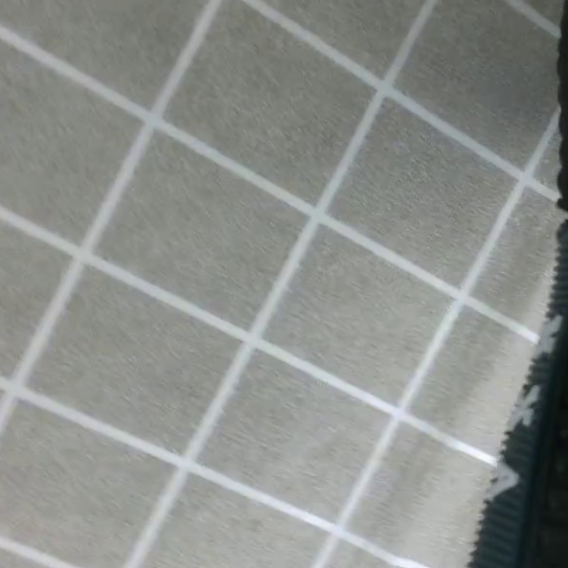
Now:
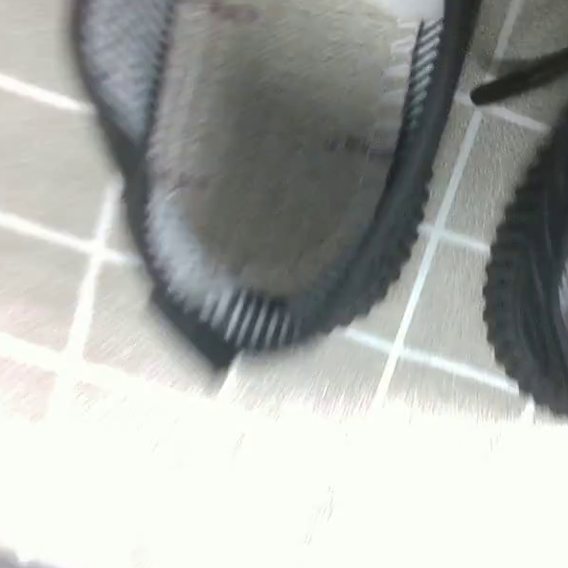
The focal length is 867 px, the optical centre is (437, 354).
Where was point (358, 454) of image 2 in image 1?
out of view
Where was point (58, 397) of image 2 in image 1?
out of view
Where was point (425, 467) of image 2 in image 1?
out of view
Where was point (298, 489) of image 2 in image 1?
out of view
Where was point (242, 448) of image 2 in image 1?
out of view
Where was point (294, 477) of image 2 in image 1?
out of view
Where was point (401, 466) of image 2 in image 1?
out of view
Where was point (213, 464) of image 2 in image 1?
out of view
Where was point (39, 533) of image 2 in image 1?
out of view
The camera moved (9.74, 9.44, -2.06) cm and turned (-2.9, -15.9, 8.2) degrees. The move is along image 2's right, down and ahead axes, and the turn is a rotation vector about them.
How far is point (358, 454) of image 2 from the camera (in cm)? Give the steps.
Match in image 1: out of view, so can't triangulate
Depth by eye: about 29.8 cm
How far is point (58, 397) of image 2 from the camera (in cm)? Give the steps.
Match in image 1: out of view, so can't triangulate
Depth by eye: about 29.8 cm
